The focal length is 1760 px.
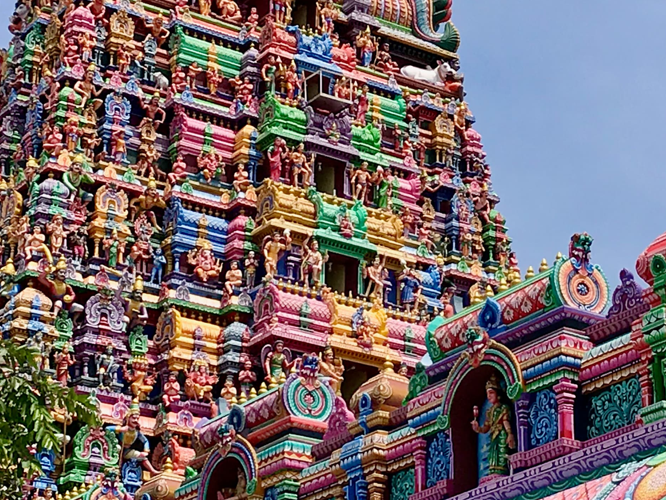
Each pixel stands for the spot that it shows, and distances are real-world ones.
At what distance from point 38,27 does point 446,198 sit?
8328 mm

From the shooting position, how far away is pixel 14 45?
3457 cm

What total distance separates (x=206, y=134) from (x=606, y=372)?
17.8 meters

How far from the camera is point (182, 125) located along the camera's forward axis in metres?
31.1

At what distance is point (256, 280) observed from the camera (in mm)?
29353

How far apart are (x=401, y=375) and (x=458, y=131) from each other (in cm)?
1227

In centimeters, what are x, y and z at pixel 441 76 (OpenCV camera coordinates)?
(216, -344, 3496)

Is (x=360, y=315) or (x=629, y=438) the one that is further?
(x=360, y=315)

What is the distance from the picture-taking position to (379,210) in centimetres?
3123

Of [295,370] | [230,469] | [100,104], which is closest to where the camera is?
[230,469]

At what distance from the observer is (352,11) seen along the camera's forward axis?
3433 centimetres

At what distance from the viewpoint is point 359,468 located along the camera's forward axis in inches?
663

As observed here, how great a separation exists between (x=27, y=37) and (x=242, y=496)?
56.2 feet

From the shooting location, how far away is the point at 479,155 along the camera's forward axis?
1351 inches

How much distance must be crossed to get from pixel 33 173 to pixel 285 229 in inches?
176

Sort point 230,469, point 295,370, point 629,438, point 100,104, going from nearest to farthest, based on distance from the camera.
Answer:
1. point 629,438
2. point 230,469
3. point 295,370
4. point 100,104

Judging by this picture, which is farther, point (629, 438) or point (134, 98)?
point (134, 98)

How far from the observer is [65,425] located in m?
27.1

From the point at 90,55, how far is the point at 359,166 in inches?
202

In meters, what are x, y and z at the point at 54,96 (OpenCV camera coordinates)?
(-4.85, -2.67, 30.90)

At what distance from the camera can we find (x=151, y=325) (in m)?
29.0

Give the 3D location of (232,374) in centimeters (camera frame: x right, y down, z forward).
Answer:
(-160, 197, 2794)
